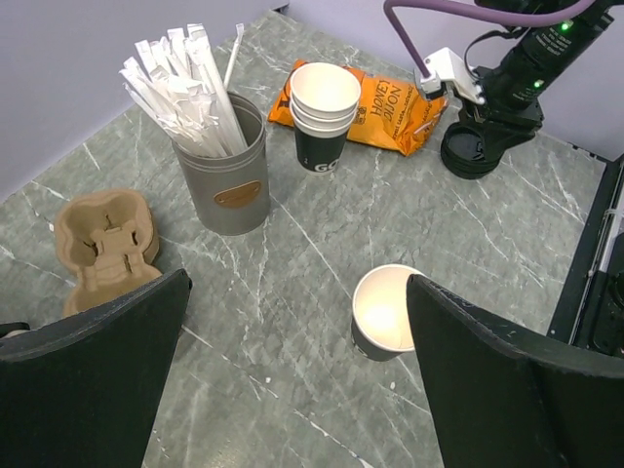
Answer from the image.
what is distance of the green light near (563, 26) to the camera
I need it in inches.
14.0 in

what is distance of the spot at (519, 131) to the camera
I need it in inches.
18.3 in

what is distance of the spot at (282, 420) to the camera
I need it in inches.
16.3 in

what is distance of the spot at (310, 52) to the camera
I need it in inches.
28.8 in

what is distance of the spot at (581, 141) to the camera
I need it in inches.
26.7 in

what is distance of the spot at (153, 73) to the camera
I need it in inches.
14.5 in

